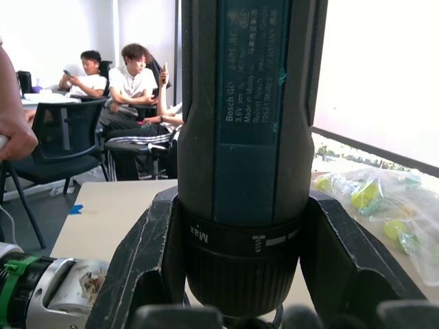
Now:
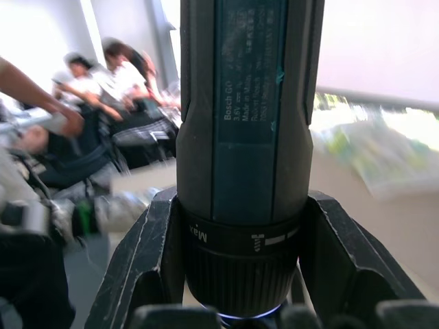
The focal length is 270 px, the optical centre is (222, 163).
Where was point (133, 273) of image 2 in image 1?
on the gripper
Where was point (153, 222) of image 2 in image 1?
on the gripper
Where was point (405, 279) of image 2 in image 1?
on the gripper
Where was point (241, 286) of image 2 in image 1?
on the gripper
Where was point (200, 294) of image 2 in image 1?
on the gripper
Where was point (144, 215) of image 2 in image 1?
on the gripper
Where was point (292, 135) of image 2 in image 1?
on the gripper
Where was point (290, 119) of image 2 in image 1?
on the gripper
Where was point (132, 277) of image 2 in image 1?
on the gripper
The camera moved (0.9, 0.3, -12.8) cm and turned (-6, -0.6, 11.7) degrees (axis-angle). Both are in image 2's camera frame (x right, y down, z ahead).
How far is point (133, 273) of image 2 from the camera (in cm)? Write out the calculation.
In image 1: it moves with the camera, so can't triangulate
Depth by eye ≈ 5.7 cm
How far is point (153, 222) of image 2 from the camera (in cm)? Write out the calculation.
In image 1: it moves with the camera, so can't triangulate
Depth by eye ≈ 6.7 cm
